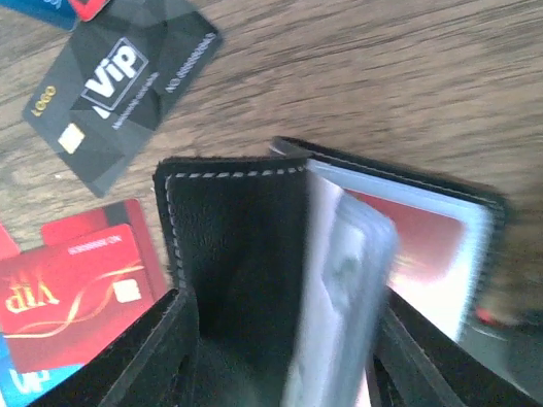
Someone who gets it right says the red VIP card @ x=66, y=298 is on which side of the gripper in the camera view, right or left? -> left
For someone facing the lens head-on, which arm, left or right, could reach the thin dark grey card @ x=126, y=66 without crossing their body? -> right
